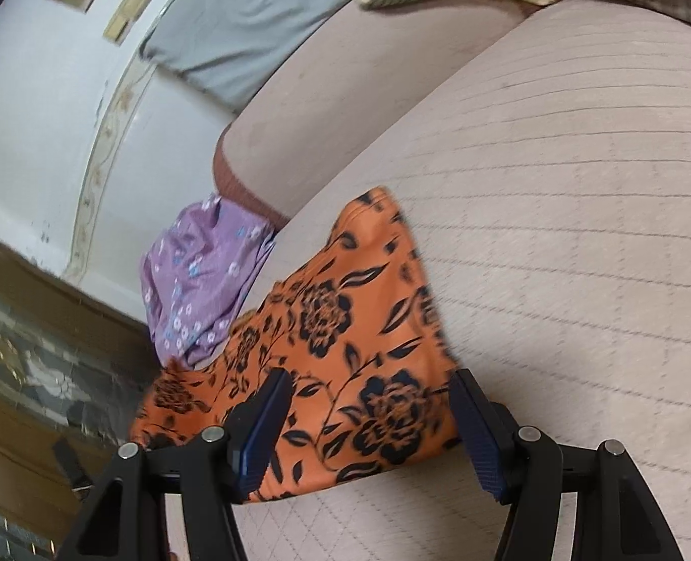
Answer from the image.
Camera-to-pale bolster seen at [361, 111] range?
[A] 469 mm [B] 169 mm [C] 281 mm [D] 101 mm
[A] 469 mm
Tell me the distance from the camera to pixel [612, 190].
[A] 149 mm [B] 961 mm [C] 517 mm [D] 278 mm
[A] 149 mm
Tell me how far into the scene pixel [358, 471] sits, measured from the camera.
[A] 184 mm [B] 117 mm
[A] 184 mm
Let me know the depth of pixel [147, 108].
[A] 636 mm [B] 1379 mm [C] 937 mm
[A] 636 mm
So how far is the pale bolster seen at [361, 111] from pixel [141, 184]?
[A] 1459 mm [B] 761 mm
[B] 761 mm
